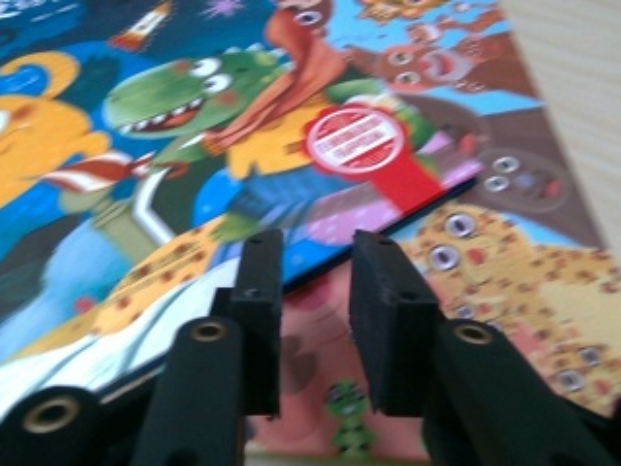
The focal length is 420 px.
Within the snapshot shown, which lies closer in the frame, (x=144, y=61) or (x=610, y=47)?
(x=144, y=61)

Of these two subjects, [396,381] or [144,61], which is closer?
[396,381]

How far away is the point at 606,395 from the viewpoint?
105mm

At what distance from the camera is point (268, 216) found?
0.421ft

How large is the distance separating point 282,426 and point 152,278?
55 millimetres

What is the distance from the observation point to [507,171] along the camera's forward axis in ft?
0.475

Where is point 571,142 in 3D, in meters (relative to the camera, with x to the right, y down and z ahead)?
(0.111, -0.039, 0.190)

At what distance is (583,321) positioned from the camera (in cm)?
11.6

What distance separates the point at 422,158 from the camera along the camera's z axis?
149 millimetres

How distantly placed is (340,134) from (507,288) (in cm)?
7.7

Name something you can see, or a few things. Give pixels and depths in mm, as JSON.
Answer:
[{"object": "leopard-patterned book", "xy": [493, 253], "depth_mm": 128}]

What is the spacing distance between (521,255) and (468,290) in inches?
0.79

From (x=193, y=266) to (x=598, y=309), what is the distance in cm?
11.1

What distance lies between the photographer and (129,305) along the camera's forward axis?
0.110m

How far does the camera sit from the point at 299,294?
0.111 m

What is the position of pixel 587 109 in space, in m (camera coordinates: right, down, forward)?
(0.124, -0.056, 0.200)

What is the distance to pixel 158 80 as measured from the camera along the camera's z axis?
0.605 ft

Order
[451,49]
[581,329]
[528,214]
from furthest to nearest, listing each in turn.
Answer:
1. [451,49]
2. [528,214]
3. [581,329]
